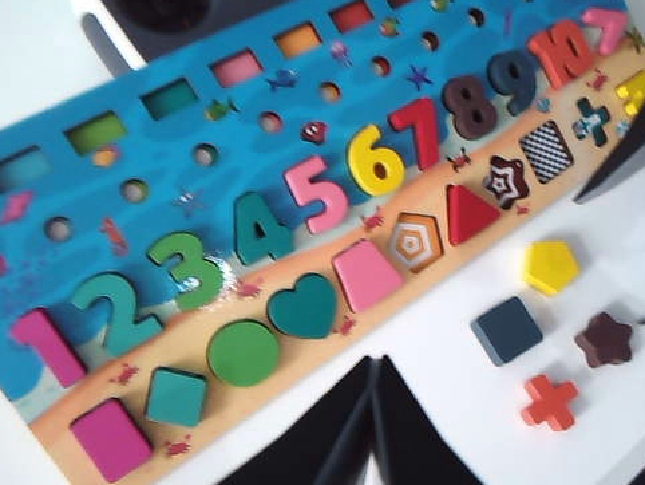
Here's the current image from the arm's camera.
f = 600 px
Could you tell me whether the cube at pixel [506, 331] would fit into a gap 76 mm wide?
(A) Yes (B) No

A

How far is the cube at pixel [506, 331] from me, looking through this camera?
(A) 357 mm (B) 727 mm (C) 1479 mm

A

